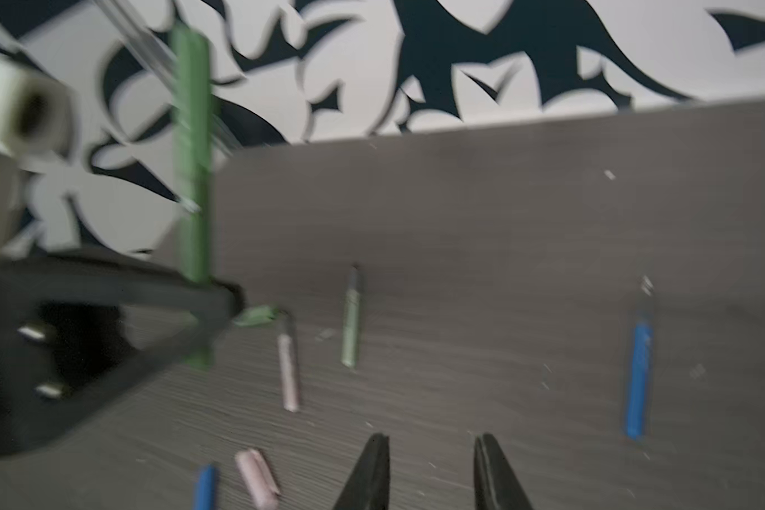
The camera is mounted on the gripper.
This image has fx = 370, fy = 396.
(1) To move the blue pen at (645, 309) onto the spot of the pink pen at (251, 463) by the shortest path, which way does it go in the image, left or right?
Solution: left
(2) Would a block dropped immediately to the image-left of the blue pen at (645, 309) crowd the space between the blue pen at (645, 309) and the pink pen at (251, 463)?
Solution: yes
